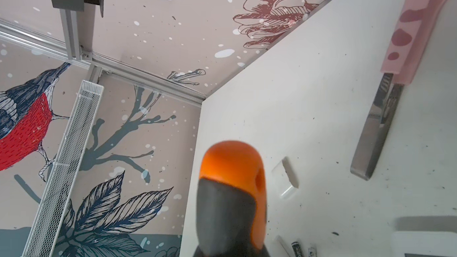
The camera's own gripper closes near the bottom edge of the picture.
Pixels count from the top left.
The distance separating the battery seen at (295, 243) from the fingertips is 26cm.
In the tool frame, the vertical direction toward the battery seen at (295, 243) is down.
